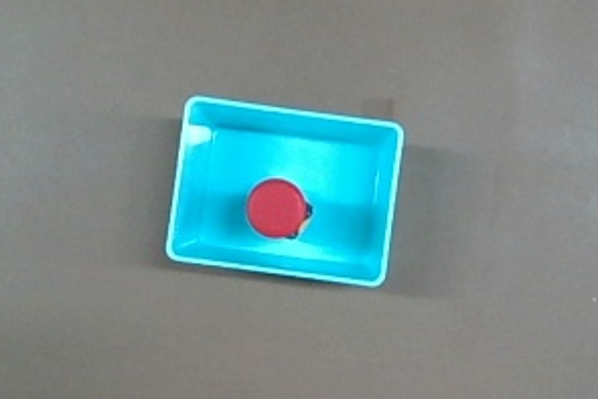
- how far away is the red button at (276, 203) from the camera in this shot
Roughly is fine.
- 51 cm
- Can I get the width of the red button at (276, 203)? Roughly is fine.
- 4 cm
